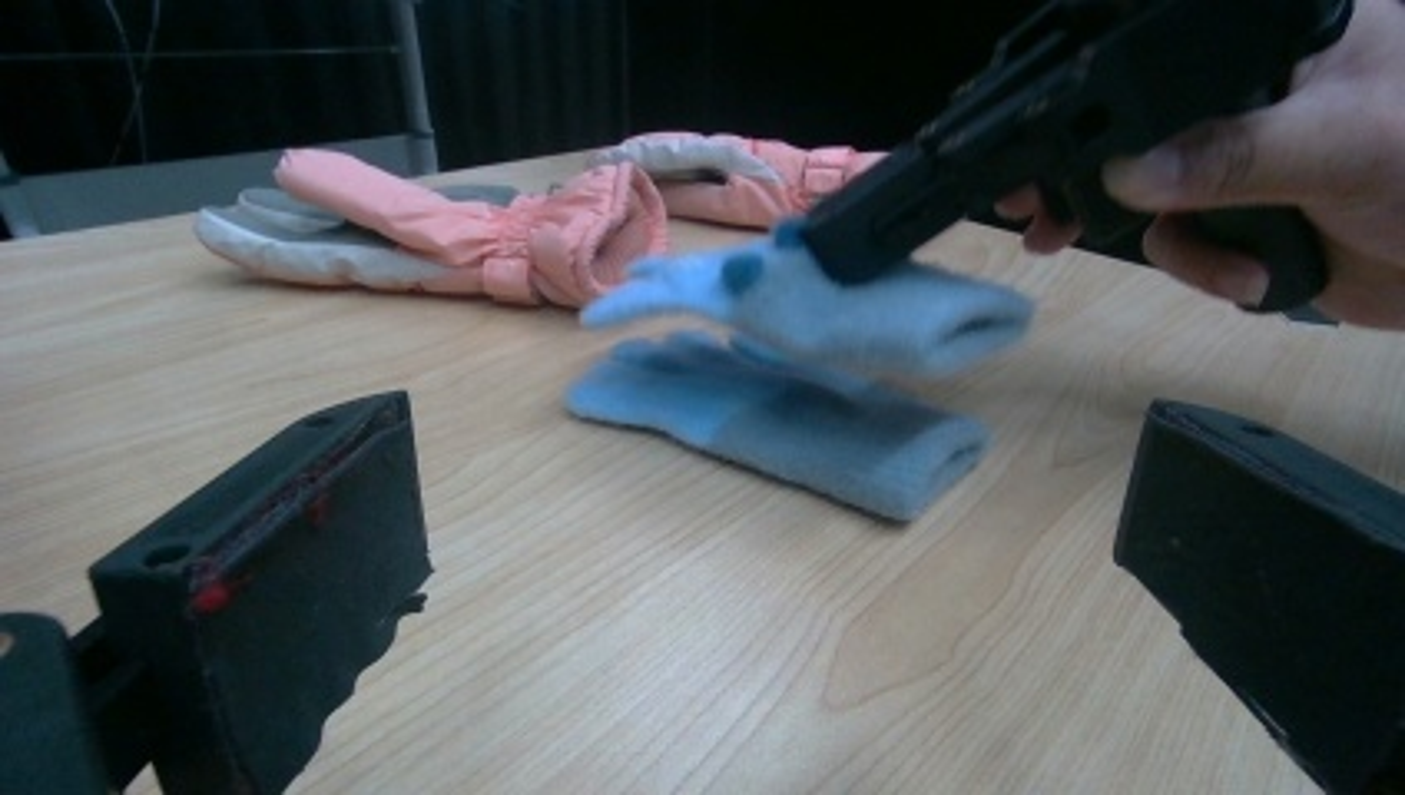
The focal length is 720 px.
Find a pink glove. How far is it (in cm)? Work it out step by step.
Location: (733, 180)
Edges: (729, 221), (737, 136)
Size in pixels = √((737 − 729)² + (221 − 136)²) = 85 px
Real size ≈ 4.9 cm
Depth = focal length × real size ÷ size in pixels = 720 × 4.9 ÷ 85 = 41.5 cm
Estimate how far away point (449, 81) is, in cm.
207.3
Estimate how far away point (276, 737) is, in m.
0.060
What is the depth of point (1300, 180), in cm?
18.0
